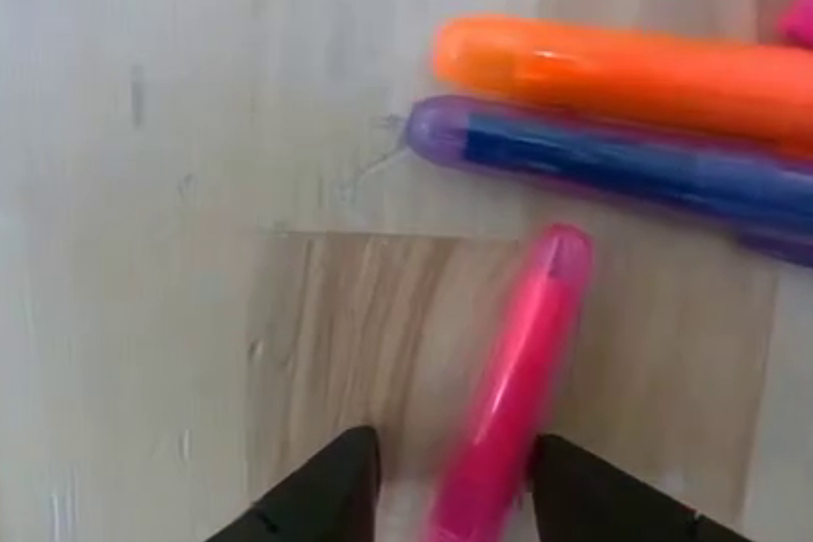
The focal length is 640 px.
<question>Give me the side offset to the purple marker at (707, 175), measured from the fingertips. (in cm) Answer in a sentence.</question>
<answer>The arm's lateral step to align the jaws with the purple marker at (707, 175) is 2.8 cm to the right.</answer>
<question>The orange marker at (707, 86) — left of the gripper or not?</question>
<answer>no</answer>
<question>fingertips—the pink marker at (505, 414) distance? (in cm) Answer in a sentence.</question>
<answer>From the fingertips, the distance to the pink marker at (505, 414) comes to 2.5 cm.</answer>
